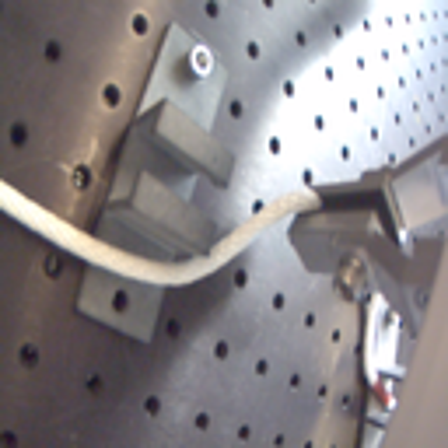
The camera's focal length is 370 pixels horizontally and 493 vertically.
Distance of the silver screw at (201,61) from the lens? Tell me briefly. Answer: Somewhere near 135 mm.
